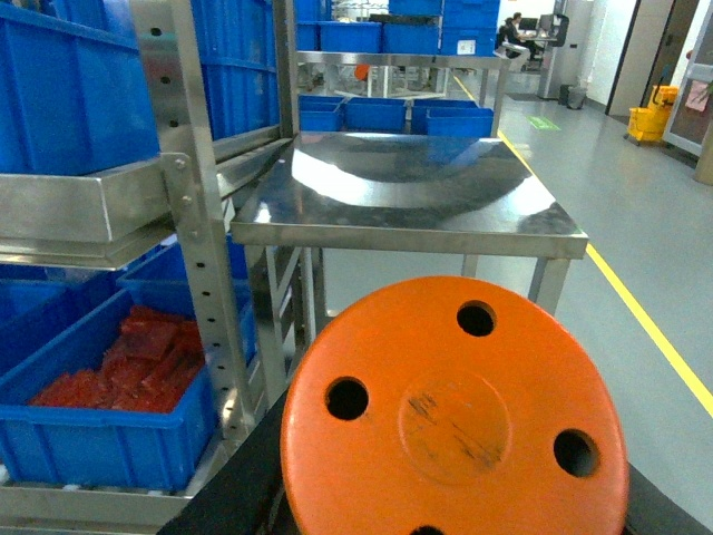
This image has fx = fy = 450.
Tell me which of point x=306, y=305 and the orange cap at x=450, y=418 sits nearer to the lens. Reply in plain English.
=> The orange cap at x=450, y=418 is closer.
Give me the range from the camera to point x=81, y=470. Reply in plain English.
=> The camera is 75.7 cm from point x=81, y=470.
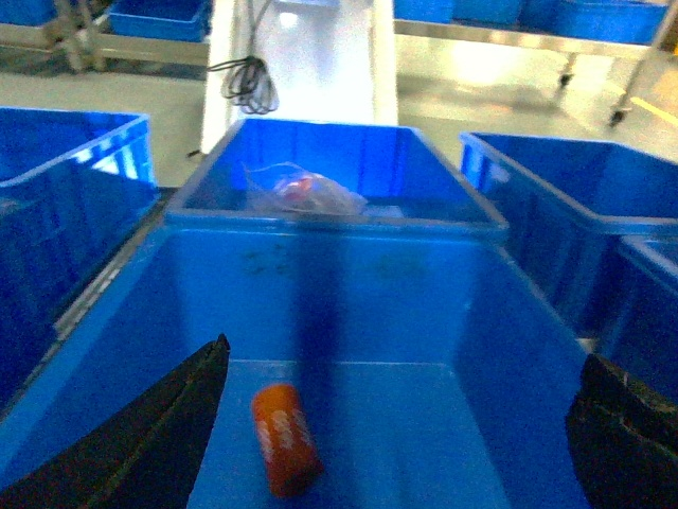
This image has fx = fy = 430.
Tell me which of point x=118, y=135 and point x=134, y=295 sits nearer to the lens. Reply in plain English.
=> Point x=134, y=295 is closer.
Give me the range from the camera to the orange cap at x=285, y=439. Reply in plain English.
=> The camera is 33.3 cm from the orange cap at x=285, y=439.
